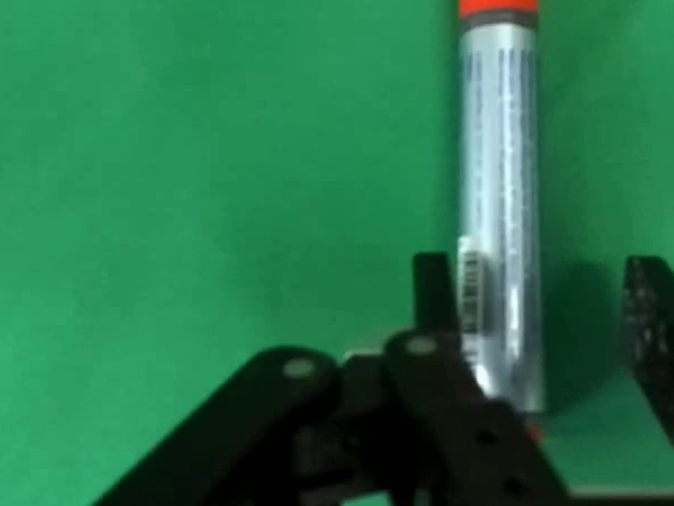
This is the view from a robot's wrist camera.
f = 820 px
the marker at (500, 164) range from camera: 174 millimeters
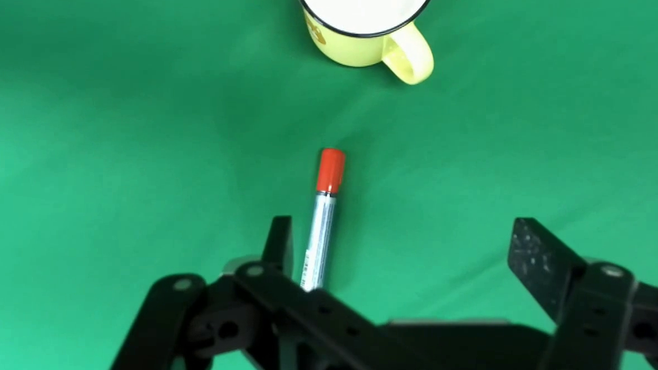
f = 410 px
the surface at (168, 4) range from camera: 345 millimeters
